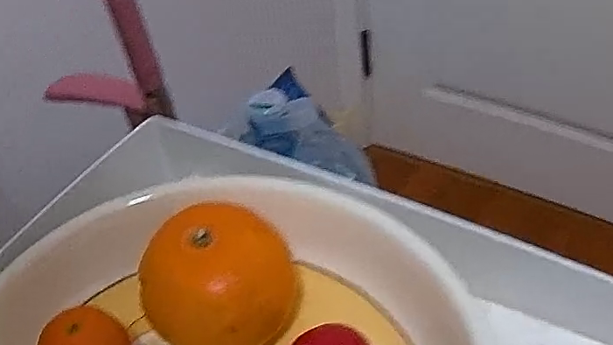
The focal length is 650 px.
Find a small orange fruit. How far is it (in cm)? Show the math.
Position in the image: (219, 284)
Opposite edges: (143, 305), (290, 256)
Size in the image = sqrt((290 - 143)**2 + (305 - 256)**2) = 155 px
Real size ~ 5.7 cm
Distance from the camera = focal length * real size / size in the image = 650 * 5.7 / 155 = 23.9 cm
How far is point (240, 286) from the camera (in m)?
0.22
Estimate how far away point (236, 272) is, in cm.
22.0
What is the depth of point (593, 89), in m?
1.12
